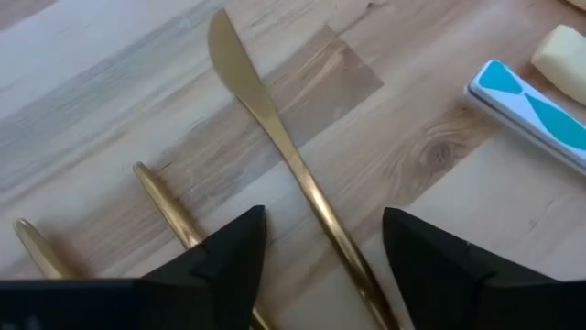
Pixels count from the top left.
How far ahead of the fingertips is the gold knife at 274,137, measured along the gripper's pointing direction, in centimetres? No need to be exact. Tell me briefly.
2 cm along the approach axis.

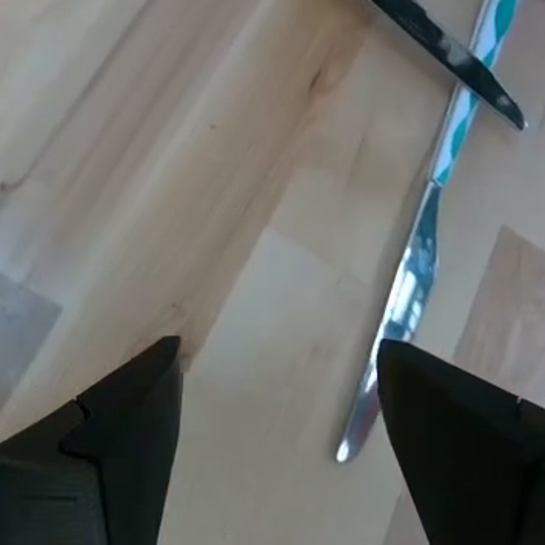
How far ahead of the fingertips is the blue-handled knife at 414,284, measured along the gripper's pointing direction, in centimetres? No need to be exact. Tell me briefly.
8 cm along the approach axis.

